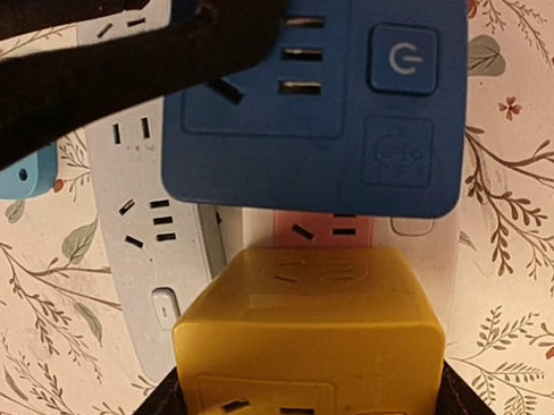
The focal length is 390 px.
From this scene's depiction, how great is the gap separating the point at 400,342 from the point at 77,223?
0.533 ft

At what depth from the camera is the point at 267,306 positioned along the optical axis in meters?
0.084

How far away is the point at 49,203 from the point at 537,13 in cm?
25.6

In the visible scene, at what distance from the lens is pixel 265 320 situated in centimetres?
7.8

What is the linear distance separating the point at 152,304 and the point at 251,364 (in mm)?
83

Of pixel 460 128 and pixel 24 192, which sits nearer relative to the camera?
pixel 460 128

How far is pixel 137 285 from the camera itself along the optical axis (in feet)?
0.485

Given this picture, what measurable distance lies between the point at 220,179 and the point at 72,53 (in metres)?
0.036

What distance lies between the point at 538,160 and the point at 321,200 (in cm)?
13.6

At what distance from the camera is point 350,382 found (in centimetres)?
7.6

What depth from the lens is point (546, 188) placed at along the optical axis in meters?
0.150

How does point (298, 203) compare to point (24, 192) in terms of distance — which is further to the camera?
point (24, 192)

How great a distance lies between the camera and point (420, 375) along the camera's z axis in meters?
0.074

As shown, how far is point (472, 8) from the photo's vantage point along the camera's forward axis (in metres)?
0.139

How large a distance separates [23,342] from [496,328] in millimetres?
269

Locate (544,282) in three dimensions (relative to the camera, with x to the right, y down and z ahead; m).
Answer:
(0.131, 0.040, 0.158)

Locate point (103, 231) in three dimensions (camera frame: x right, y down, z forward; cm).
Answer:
(-7.0, 1.0, 14.6)

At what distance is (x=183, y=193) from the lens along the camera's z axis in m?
0.075

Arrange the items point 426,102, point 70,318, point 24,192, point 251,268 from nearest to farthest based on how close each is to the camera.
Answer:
point 426,102
point 251,268
point 24,192
point 70,318

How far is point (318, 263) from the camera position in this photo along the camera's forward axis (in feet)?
0.366

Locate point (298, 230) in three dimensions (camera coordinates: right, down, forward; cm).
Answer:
(0.7, 0.8, 12.6)

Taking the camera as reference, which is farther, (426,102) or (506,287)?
(506,287)

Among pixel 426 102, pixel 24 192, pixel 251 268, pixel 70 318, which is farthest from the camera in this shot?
pixel 70 318
